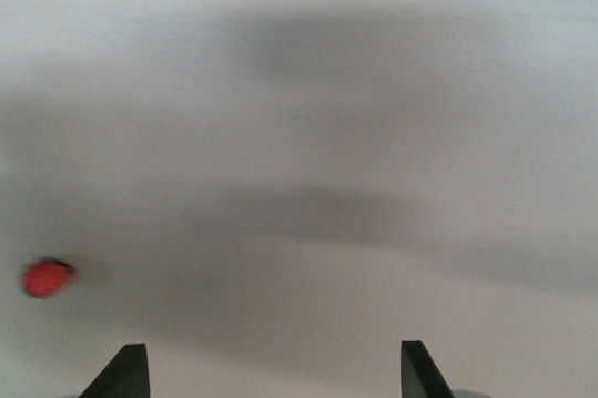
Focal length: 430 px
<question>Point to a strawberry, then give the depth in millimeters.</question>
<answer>(46, 277), 345 millimetres</answer>
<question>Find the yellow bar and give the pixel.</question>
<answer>Can't see any yellow bar</answer>
